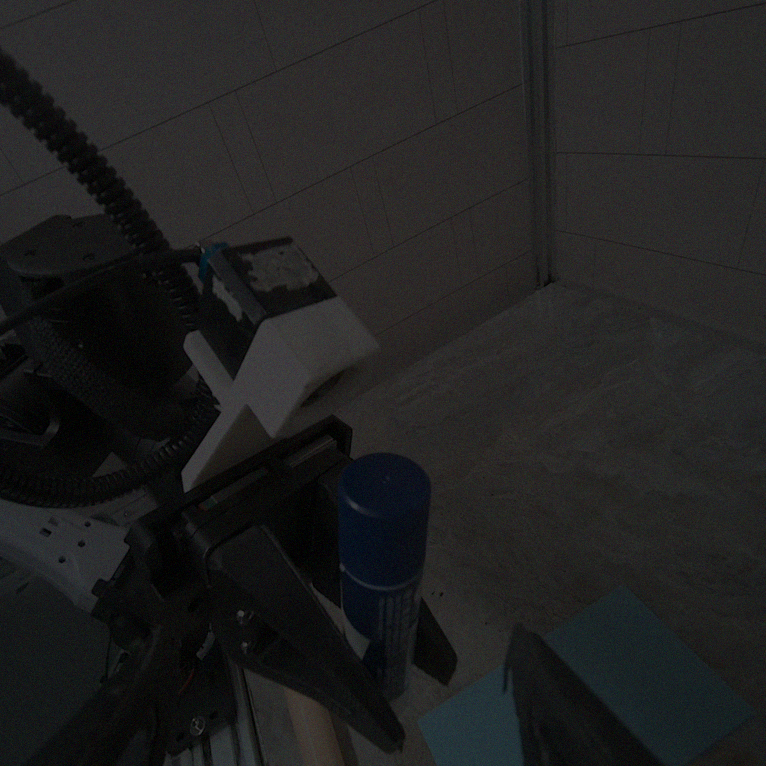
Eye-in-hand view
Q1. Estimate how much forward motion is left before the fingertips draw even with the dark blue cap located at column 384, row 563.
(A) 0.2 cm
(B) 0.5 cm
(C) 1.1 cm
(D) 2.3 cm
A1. D

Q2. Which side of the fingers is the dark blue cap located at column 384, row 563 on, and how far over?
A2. right by 1.3 cm

